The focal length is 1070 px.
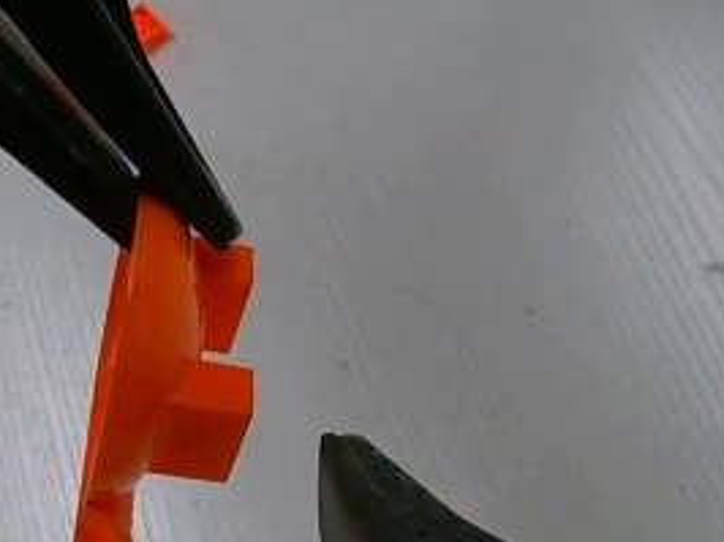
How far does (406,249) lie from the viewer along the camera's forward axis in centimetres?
38.1

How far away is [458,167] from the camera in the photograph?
39.1cm

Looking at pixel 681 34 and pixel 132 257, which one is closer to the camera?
pixel 132 257

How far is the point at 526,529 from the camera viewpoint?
339 millimetres

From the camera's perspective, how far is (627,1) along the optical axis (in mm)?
411

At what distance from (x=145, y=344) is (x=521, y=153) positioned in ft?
0.910

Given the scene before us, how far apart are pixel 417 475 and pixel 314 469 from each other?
0.034m

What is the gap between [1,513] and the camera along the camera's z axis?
0.355 metres

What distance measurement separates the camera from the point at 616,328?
1.189 feet

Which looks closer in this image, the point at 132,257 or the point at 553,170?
the point at 132,257

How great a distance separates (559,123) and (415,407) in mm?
114

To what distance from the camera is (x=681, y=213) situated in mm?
376

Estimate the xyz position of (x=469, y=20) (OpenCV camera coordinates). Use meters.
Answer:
(0.038, -0.093, 0.415)

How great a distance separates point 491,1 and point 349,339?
0.465 feet

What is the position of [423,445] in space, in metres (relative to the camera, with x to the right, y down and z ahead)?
(0.019, 0.057, 0.352)

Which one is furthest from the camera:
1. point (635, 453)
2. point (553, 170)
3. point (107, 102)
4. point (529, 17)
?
point (529, 17)

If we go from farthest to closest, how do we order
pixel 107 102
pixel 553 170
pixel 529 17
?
pixel 529 17 → pixel 553 170 → pixel 107 102

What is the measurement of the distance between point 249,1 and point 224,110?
5.0cm

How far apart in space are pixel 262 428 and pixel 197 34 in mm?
165

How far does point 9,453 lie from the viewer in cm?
36.3

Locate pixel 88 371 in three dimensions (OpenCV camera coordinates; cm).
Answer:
(-9.8, 3.6, 37.3)

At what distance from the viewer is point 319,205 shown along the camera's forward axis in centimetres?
39.0
